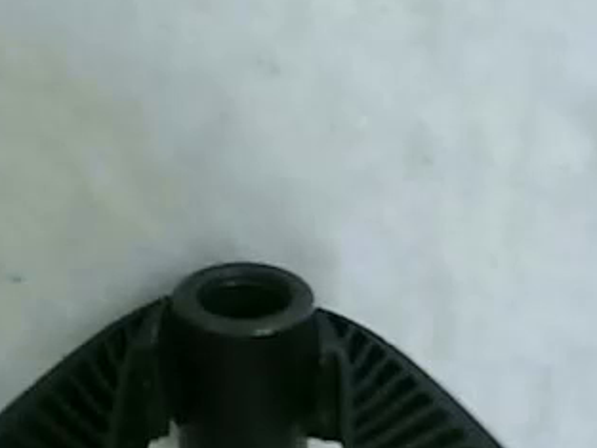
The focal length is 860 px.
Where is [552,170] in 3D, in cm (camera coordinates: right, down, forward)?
(3.8, -0.8, 12.9)

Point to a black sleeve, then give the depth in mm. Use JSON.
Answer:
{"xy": [241, 401], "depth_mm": 117}

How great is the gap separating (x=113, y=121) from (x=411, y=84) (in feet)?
0.143

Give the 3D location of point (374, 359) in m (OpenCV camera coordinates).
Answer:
(0.010, 0.018, 0.114)

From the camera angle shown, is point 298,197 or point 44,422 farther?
point 298,197

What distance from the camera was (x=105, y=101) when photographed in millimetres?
122

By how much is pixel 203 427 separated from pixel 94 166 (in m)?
0.041

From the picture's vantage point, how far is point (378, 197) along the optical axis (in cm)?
12.9

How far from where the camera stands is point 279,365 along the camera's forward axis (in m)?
0.116

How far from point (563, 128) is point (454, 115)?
0.053 feet

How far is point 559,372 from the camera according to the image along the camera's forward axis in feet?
0.458

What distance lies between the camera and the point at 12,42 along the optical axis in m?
0.119

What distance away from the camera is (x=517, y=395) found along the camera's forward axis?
0.140 meters

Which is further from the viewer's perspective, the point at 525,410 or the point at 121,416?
the point at 525,410

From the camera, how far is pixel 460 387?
13.9 cm

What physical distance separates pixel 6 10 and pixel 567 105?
0.081 meters

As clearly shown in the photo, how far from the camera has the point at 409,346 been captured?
0.136m
